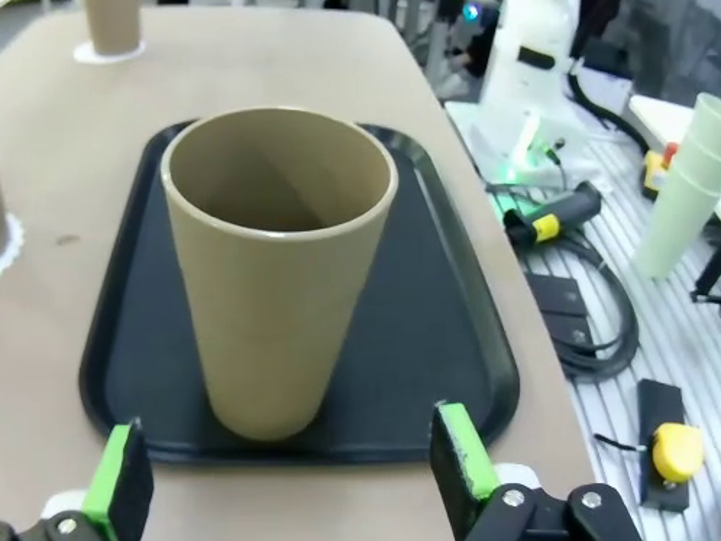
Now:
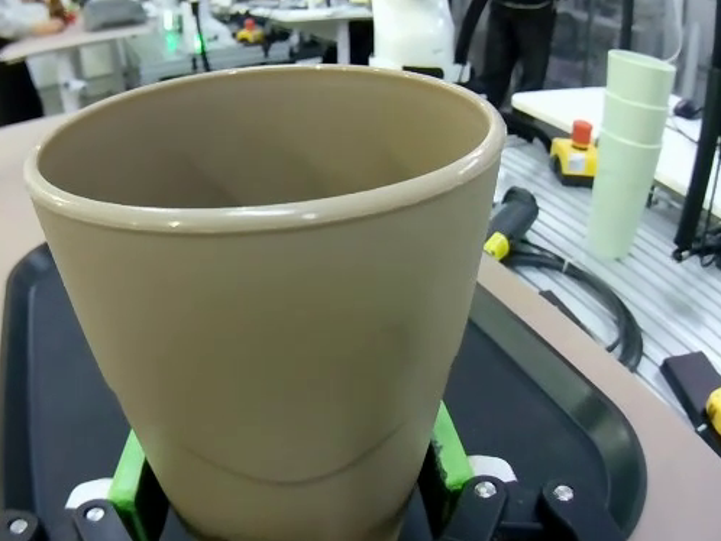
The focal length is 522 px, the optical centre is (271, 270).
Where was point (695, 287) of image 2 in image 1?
[711, 334]
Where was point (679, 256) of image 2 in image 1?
[694, 298]
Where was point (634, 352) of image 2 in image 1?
[622, 359]
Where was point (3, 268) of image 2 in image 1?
[144, 136]
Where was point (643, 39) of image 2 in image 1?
out of view
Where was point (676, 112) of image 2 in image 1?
out of view
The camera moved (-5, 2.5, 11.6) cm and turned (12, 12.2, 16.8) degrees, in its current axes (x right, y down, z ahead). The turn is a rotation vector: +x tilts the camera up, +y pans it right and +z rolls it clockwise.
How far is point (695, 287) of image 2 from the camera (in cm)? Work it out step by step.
In image 1: (711, 334)
Lens distortion: too large to triangulate
Estimated depth ~ 51.1 cm
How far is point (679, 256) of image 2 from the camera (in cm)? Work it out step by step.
In image 1: (694, 298)
Lens distortion: too large to triangulate
Estimated depth ~ 44.7 cm
